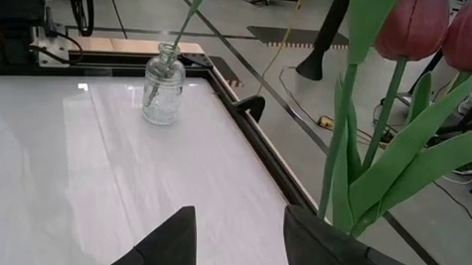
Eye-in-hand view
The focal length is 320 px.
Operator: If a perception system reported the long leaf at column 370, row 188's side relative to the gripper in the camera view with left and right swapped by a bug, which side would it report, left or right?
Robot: left
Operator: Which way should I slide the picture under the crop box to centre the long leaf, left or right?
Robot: left
